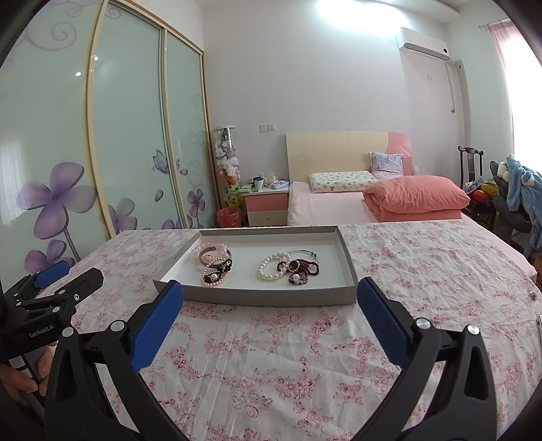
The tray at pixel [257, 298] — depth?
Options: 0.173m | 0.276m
0.276m
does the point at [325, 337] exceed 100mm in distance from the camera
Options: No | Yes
Yes
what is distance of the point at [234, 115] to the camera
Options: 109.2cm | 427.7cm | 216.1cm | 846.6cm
216.1cm
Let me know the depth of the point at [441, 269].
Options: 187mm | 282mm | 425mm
282mm
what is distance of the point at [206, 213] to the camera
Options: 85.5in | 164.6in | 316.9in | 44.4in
85.5in
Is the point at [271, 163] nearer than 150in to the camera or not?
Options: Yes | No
Yes
